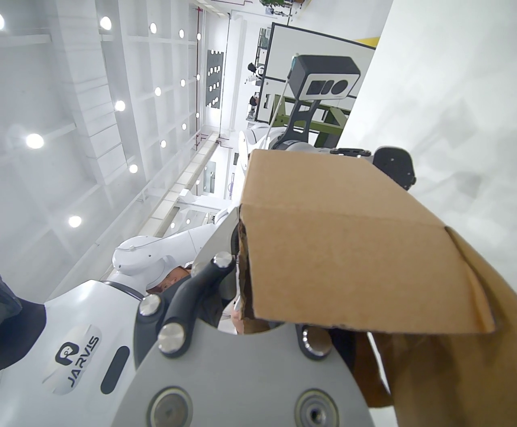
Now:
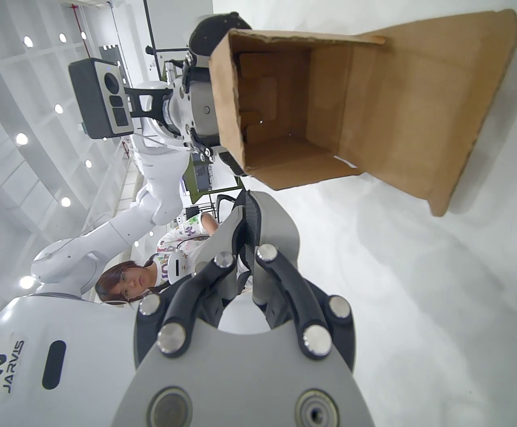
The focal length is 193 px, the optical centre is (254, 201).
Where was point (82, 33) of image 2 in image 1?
[198, 34]
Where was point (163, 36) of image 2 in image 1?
[276, 66]
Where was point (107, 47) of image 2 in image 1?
[214, 52]
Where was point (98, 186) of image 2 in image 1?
[163, 165]
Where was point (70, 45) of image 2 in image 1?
[185, 42]
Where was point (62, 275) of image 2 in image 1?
[137, 270]
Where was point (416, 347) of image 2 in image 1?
out of view
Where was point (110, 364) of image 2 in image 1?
hidden
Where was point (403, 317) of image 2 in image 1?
out of view
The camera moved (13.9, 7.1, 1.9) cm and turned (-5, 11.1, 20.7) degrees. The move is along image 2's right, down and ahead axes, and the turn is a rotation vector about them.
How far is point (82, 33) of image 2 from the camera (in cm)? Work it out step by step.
In image 1: (198, 34)
Lens distortion: too large to triangulate
Estimated depth ≈ 430.0 cm
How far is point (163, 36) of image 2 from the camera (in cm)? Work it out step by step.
In image 1: (276, 66)
Lens distortion: too large to triangulate
Estimated depth ≈ 119.8 cm
